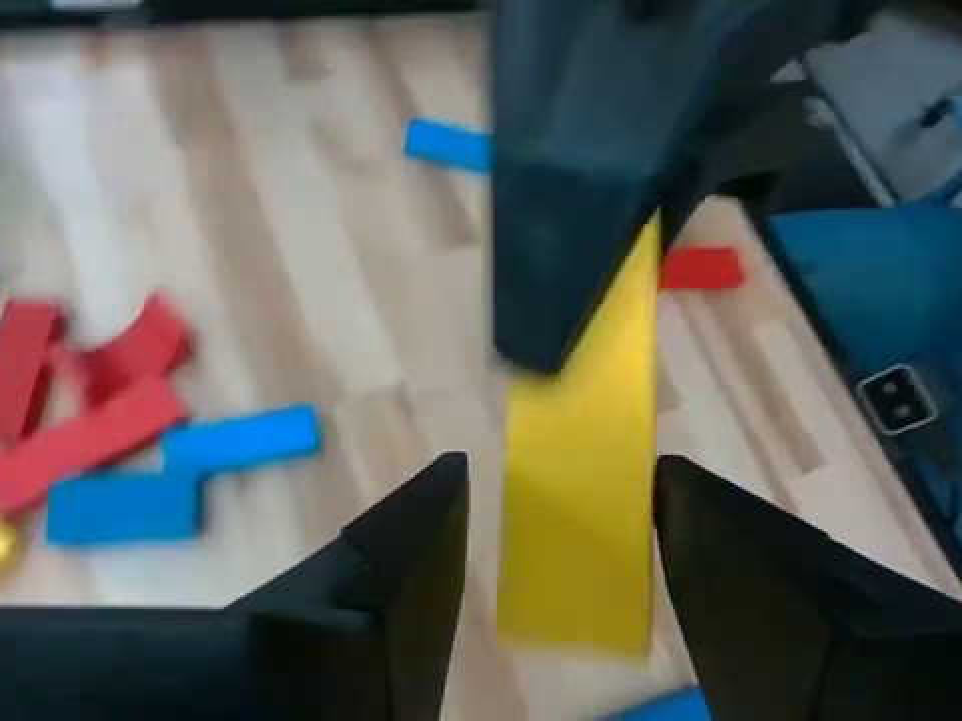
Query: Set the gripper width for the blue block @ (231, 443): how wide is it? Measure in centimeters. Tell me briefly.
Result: Probably around 2.6 cm.
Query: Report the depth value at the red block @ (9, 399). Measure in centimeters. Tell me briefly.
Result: The red block @ (9, 399) sits about 30.6 cm away.
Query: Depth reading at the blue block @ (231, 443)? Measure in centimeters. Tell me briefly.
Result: The camera is 32.8 cm from the blue block @ (231, 443).
